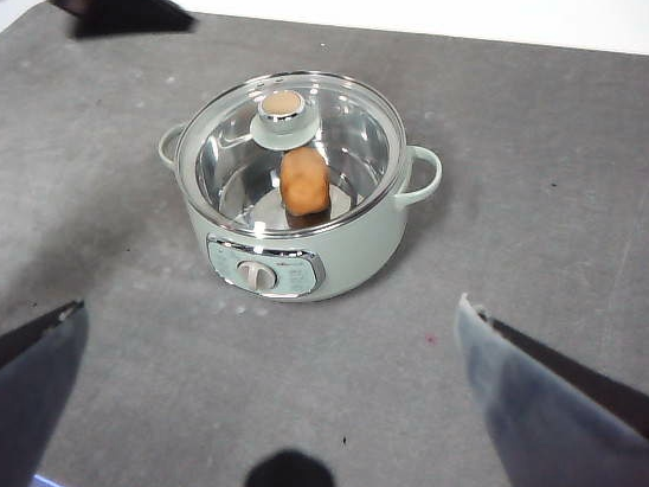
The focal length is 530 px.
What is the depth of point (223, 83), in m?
0.846
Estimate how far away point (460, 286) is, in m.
0.574
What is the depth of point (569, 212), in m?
0.611
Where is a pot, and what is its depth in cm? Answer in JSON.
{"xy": [297, 239], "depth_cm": 48.3}
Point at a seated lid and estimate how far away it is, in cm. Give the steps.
Position in the image: (294, 155)
Opposite edges: (176, 176), (402, 133)
Size in pixels = √((402 − 176)² + (176 − 133)²) = 230 px
Actual size ≈ 23.6 cm
Distance = focal length × actual size / size in pixels = 530 × 23.6 / 230 = 54.4 cm
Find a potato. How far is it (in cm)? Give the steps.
Position in the image: (306, 180)
Opposite edges: (280, 181), (328, 181)
Size in pixels = 328 − 280 = 48 px
Actual size ≈ 5.2 cm
Distance = focal length × actual size / size in pixels = 530 × 5.2 / 48 = 57.4 cm
